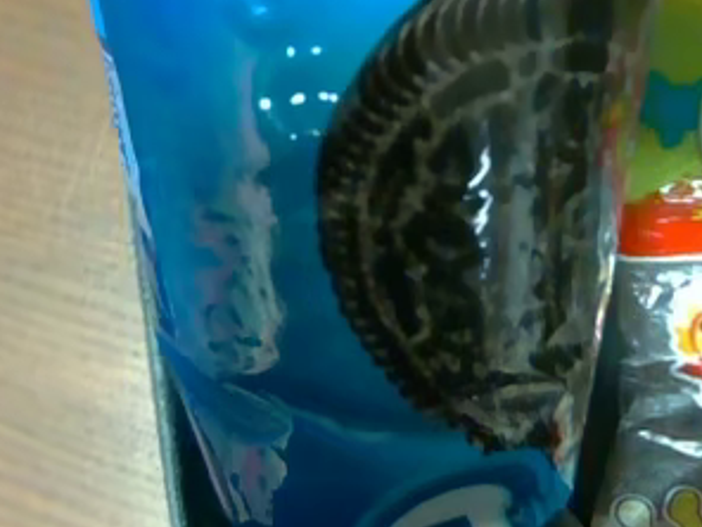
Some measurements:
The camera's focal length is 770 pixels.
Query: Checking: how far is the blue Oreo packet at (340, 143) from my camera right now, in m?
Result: 0.054 m.
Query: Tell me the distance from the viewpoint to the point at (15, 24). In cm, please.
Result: 16.3 cm.
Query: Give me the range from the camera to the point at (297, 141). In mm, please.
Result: 55 mm.
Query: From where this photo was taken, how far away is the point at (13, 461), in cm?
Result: 21.2 cm.
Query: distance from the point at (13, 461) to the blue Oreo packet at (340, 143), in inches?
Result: 7.5 in.
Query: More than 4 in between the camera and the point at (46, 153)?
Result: Yep.
